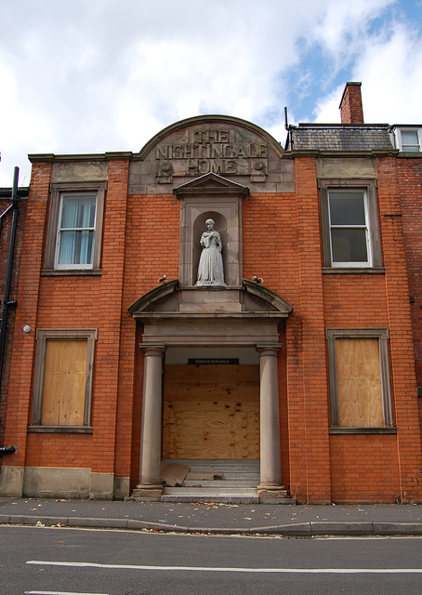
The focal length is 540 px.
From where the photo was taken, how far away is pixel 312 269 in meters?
11.8

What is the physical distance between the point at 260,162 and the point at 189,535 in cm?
818

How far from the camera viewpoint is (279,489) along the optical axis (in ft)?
35.1

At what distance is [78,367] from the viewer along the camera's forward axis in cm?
1179

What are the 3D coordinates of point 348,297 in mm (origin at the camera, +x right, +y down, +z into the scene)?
(2992, 10, 11742)

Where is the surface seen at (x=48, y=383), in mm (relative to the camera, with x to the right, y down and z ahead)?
(-3547, 1880, 11766)

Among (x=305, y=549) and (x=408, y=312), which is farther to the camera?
(x=408, y=312)

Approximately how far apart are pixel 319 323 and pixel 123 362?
429cm

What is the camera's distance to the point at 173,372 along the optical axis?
44.7ft

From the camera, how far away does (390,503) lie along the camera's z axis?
10.6 meters

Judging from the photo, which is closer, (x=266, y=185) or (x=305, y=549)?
(x=305, y=549)

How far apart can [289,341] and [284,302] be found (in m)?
0.86

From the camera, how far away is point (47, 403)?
38.3 feet

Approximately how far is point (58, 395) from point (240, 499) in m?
4.45

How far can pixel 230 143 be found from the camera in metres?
12.6

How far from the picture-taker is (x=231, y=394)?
526 inches

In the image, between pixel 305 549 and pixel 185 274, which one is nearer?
pixel 305 549

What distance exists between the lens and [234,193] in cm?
1216

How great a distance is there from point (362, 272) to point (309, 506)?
16.5 ft

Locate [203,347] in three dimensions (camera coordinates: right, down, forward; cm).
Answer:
(-17, 109, 1174)

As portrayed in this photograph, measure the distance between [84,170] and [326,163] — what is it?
570cm
